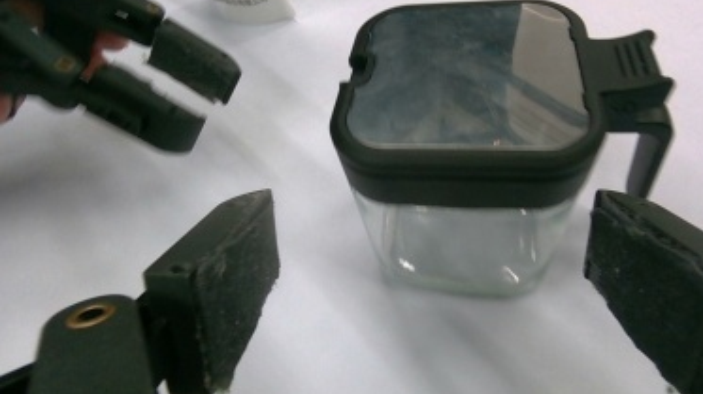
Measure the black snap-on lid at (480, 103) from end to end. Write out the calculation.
True span ≈ 9.3 cm
Opposite edges: (336, 103), (662, 103)
Span in pixels = 662 - 336 = 326 px
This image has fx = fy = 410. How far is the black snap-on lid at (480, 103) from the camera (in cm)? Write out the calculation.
Distance = focal length * true span / span in pixels = 410 * 9.3 / 326 = 11.7 cm
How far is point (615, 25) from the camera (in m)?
0.263
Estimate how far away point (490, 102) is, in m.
0.115
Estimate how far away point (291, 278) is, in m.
0.182
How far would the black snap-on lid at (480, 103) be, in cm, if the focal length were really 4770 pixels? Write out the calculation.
Distance = focal length * true span / span in pixels = 4770 * 9.3 / 326 = 136.1 cm
